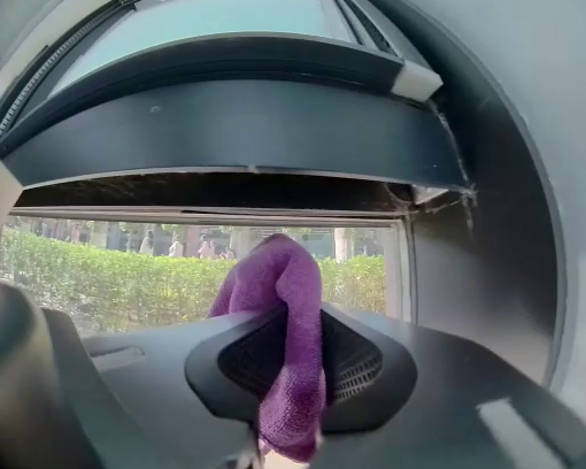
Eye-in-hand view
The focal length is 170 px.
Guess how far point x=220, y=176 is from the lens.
Looking through the camera, point x=220, y=176 is about 5.3 inches away.
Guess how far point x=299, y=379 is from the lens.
Looking through the camera, point x=299, y=379 is about 3.5 inches away.
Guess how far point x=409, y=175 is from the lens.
Looking through the camera, point x=409, y=175 is about 3.5 inches away.
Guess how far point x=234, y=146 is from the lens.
Looking through the camera, point x=234, y=146 is about 3.3 inches away.
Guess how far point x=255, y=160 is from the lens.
Looking through the camera, point x=255, y=160 is about 3.3 inches away.
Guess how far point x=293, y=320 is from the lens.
Looking through the camera, point x=293, y=320 is about 3.9 inches away.
